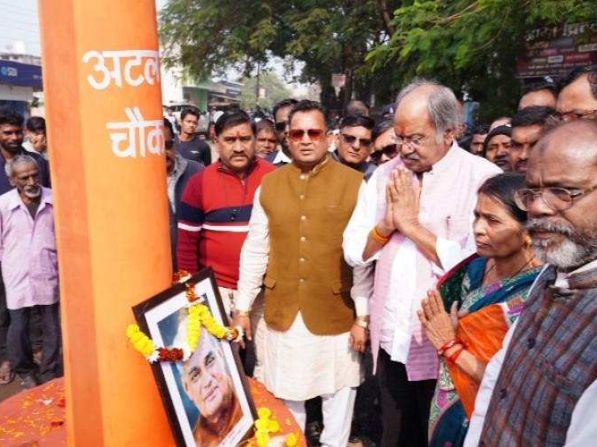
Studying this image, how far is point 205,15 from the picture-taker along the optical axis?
1693 cm

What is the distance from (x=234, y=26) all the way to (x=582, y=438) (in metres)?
18.1

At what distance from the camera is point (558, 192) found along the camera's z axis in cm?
124

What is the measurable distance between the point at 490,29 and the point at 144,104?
4718mm

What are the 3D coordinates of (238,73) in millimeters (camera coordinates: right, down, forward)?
(-2456, -6131, 20950)

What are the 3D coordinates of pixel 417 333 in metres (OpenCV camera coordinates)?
(0.53, 0.49, 2.29)

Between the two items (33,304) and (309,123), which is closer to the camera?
(309,123)

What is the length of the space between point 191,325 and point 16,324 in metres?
2.78

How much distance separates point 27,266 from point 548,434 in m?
3.45

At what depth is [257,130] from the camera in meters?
5.68

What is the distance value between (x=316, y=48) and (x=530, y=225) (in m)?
16.3

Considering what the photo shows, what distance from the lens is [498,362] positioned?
151 cm

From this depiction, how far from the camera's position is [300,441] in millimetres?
1770

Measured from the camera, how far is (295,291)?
2.69 m

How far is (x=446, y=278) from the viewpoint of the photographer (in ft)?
6.87

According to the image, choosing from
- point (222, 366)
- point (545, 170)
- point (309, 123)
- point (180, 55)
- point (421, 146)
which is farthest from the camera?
point (180, 55)

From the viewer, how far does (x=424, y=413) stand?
2.49m

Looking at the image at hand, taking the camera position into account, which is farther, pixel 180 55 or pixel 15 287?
pixel 180 55

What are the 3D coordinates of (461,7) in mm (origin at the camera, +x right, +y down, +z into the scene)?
(1788, -2376, 5706)

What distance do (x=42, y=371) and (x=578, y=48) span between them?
1218 cm

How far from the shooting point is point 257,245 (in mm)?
2799

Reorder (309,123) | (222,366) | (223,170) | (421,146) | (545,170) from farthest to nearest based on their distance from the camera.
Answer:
(223,170)
(309,123)
(421,146)
(222,366)
(545,170)

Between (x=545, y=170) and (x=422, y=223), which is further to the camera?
(x=422, y=223)
